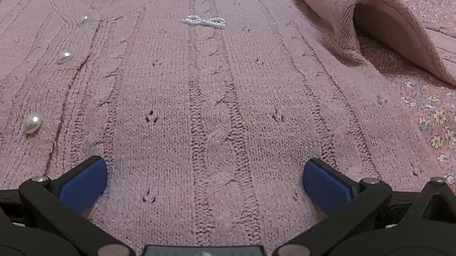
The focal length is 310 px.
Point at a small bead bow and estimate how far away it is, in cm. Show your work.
Position in the image: (204, 21)
Endpoints: (184, 19), (225, 23)
Size in the image = sqrt((225 - 184)**2 + (23 - 19)**2) = 41 px
Actual size ~ 3.5 cm
Distance from the camera = focal length * actual size / size in the image = 310 * 3.5 / 41 = 26.5 cm
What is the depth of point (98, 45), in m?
0.22
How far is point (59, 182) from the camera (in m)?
0.09
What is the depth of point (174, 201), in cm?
12.3
